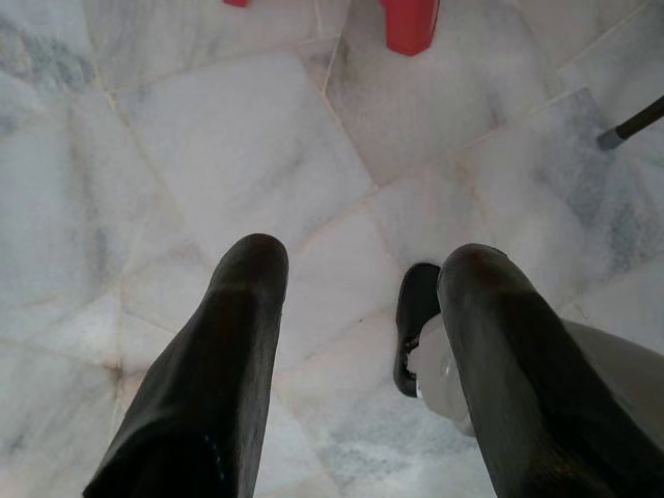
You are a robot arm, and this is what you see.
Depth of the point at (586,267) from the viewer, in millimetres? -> 619 millimetres from the camera.
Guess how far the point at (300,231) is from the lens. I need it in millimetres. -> It's about 644 millimetres away.
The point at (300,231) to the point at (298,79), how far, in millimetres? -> 234 millimetres
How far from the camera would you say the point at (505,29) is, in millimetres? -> Estimated at 620 millimetres.
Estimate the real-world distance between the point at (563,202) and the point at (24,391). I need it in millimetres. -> About 910 millimetres.
